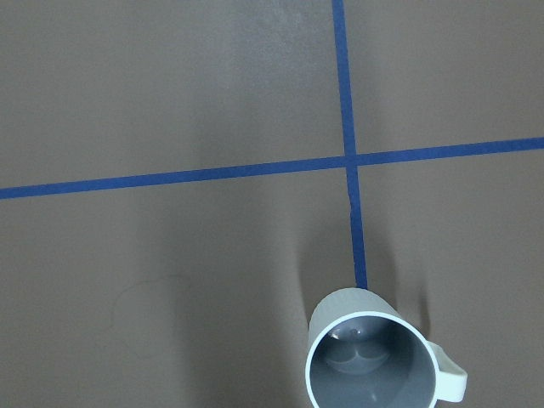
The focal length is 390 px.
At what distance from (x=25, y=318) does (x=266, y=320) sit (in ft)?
0.752

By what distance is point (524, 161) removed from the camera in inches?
13.37

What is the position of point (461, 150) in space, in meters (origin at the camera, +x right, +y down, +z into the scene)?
(0.165, -0.046, 0.344)

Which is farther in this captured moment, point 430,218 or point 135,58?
point 135,58

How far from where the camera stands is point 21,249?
37.3 cm

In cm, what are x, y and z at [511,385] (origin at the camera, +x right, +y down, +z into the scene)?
(20.6, 15.8, 33.8)

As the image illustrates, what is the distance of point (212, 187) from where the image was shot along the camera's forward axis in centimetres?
36.0

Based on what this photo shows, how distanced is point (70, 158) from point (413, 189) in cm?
31.7

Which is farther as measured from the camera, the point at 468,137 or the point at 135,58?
the point at 135,58

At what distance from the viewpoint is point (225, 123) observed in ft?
1.182

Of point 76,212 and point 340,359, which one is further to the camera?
point 76,212

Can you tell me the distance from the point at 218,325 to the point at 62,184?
19.8 cm

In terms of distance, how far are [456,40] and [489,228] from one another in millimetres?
167

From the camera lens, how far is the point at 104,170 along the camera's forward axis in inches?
14.50

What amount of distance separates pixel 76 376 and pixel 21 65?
0.986ft

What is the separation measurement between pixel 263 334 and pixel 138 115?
0.764 feet

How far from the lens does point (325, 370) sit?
332mm

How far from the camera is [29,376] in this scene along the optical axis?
0.371 meters

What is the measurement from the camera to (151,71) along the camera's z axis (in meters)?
0.366

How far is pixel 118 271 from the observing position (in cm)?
36.6

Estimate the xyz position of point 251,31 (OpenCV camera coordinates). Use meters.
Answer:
(-0.020, -0.157, 0.359)
